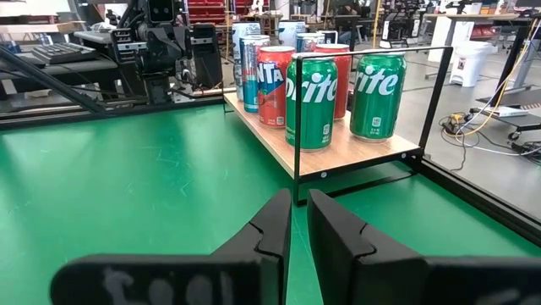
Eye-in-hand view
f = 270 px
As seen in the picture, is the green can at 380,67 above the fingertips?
yes

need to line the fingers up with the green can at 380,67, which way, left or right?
right

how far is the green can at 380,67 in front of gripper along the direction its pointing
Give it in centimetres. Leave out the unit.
26.9

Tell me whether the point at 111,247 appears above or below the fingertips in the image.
below

